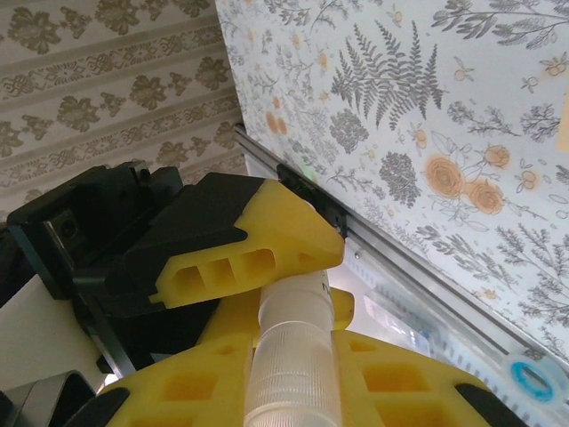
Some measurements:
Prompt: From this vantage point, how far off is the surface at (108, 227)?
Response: Approx. 13.0 centimetres.

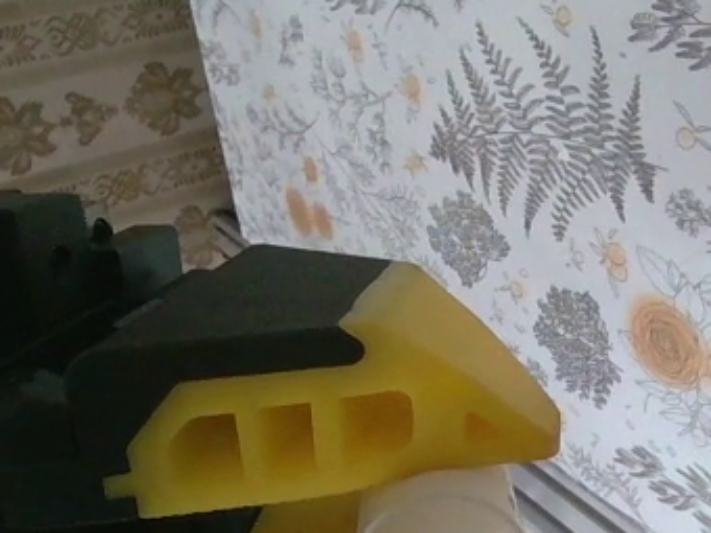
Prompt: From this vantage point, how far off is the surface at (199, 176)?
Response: Approx. 82.7 centimetres.

